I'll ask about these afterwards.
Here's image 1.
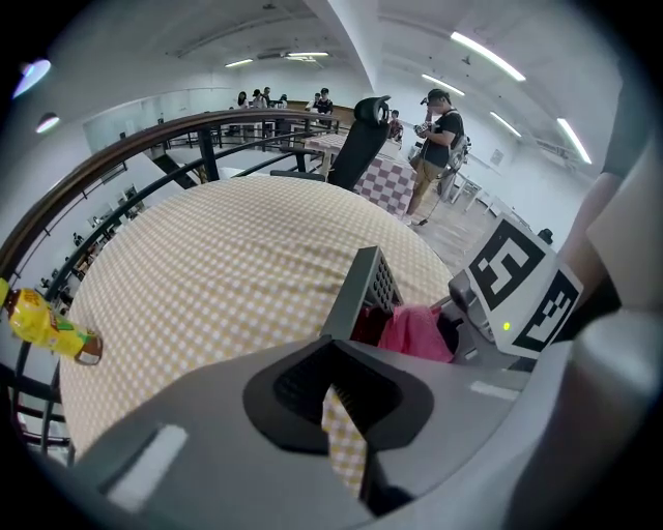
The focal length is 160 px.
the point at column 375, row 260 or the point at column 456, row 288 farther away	the point at column 375, row 260
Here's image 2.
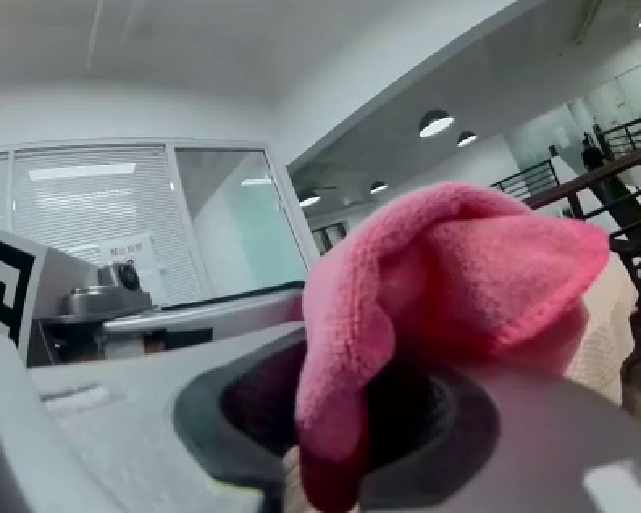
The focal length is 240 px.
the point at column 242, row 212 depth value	2463 millimeters
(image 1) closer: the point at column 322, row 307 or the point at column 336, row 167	the point at column 322, row 307
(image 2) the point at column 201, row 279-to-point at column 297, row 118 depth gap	605 millimeters
